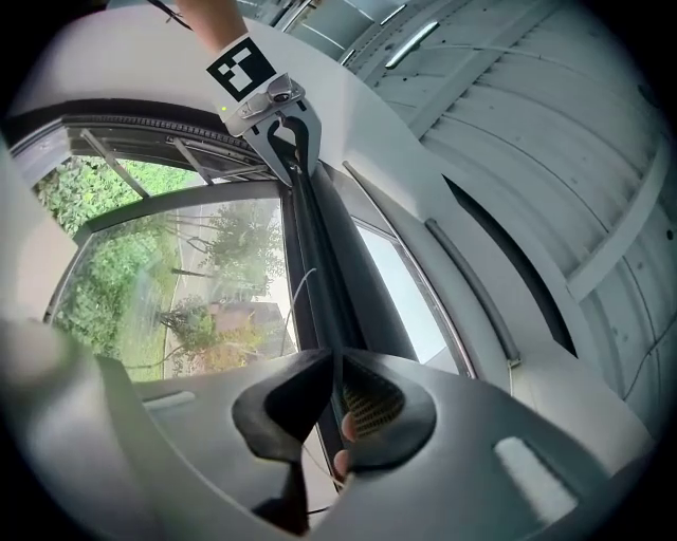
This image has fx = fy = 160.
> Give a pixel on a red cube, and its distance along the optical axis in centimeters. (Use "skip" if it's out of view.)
skip
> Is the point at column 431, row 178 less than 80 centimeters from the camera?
Yes.
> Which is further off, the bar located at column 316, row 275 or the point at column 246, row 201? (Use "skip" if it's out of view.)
The point at column 246, row 201.
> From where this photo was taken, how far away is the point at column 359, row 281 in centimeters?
17.8 centimeters.
